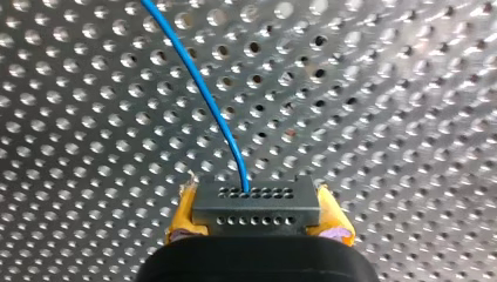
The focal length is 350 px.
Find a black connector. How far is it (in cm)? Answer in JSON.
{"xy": [256, 213], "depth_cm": 11.2}
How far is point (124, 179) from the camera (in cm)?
27.2
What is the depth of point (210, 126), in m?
0.244
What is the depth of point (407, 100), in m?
0.223
